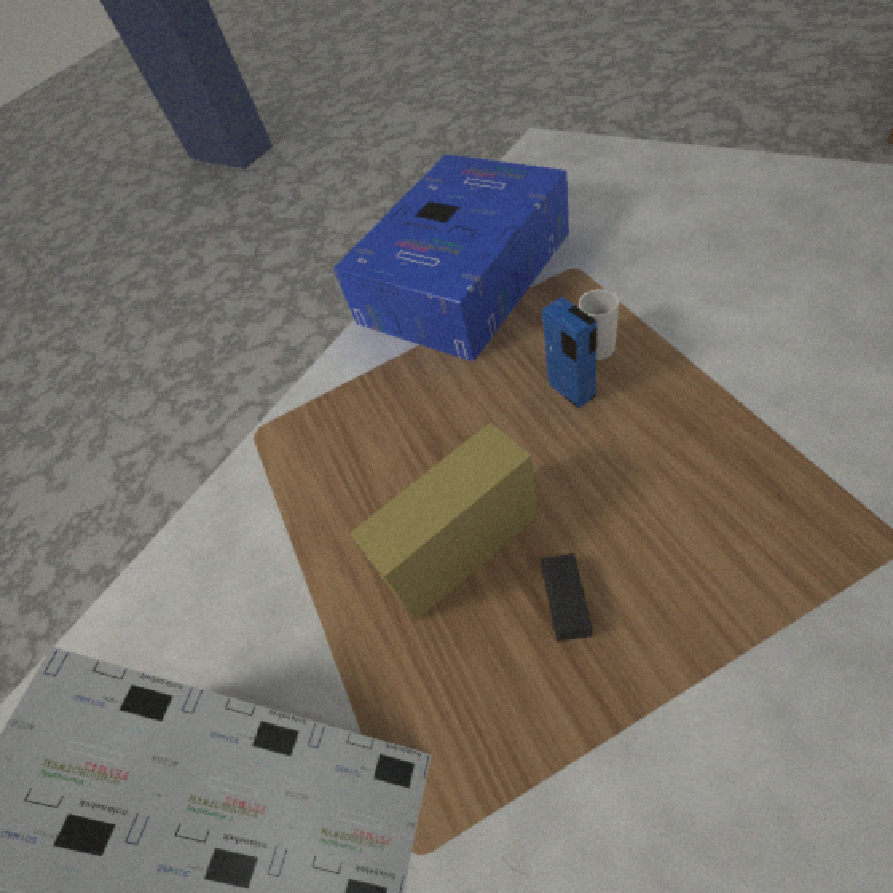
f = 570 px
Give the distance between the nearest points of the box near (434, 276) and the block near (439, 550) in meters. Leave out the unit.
0.13
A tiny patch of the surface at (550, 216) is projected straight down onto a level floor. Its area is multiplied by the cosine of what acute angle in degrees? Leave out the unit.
90
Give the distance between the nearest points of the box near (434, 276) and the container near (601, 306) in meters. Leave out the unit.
0.08
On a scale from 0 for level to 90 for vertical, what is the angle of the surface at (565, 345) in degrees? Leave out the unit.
90
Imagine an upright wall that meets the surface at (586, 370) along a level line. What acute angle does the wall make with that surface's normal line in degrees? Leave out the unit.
90
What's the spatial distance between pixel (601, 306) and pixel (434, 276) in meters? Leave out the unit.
0.14
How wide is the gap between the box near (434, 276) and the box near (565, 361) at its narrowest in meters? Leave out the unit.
0.07
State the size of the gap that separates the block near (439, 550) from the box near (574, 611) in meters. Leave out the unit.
0.03
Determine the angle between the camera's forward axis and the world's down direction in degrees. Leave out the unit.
37
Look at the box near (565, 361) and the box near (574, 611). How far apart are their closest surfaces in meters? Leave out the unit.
0.13
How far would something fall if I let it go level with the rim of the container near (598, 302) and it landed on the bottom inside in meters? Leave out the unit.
0.04
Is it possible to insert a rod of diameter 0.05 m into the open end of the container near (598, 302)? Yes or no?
no
